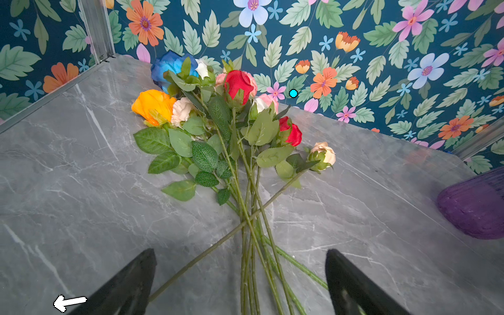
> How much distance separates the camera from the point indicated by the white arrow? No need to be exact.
15 centimeters
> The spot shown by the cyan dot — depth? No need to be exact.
53 centimeters
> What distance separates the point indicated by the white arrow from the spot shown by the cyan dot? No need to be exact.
57 centimeters
